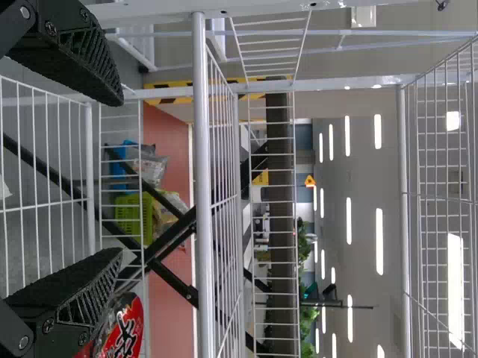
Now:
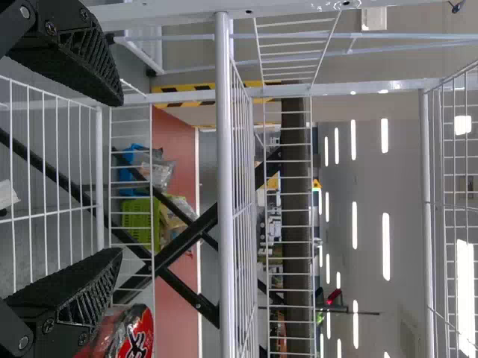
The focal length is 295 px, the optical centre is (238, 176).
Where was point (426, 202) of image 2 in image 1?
[402, 193]
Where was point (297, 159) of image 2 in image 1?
[280, 153]
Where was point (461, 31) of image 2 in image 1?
[448, 28]
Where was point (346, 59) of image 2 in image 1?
[336, 56]
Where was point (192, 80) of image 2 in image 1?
[185, 76]
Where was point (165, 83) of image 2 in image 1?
[158, 80]
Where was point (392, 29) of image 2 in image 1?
[381, 26]
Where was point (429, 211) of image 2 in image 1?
[405, 201]
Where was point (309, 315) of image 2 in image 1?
[293, 301]
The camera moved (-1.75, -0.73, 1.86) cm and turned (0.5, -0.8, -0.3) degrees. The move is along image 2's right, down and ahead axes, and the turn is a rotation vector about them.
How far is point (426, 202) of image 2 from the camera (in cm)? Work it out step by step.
Same point in image 1: (402, 193)
Lens distortion: small
Without the rotation = (402, 193) rotated by (-0.5, 0.8, 0.3) degrees = (407, 197)
Parallax in x = 407 - 426 = -19 px
Pixels from centre = 407 - 238 = 169 px
Depth = (focal length × move right - pixels from centre × move ahead) / parallax = (295 × (-1.75) - 169 × 1.86) / (-19) = (-516.25 - 314.34) / (-19) = -830.59 / (-19) = 43.7 cm
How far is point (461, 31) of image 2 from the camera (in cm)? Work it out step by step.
Same point in image 1: (448, 28)
Lens distortion: small
Without the rotation = (448, 28) rotated by (-0.5, 0.8, 0.3) degrees = (454, 31)
Parallax in x = 454 - 461 = -7 px, too small to triangulate
Depth by eye ≈ 136.2 cm
